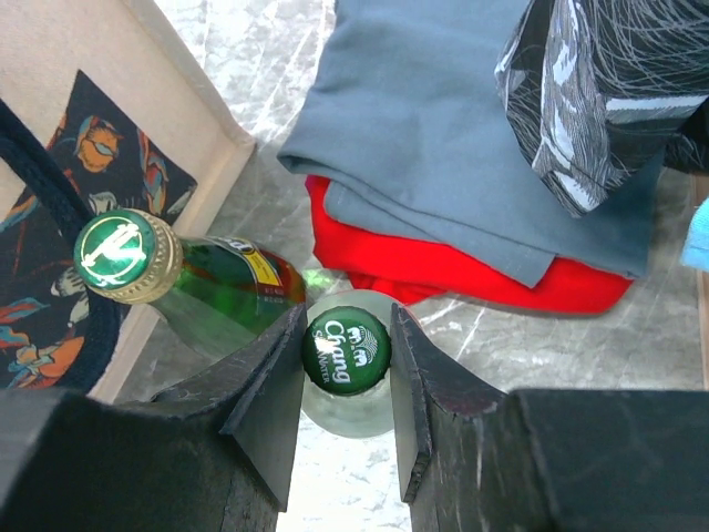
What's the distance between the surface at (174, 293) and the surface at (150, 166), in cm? 12.7 cm.
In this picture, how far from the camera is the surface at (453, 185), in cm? 27.2 cm.
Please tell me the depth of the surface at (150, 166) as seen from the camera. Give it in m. 0.243 m.
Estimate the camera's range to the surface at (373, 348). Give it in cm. 10.4 cm.
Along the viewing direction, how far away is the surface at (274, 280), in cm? 20.3 cm.
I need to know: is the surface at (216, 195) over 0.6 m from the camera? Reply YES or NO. NO.
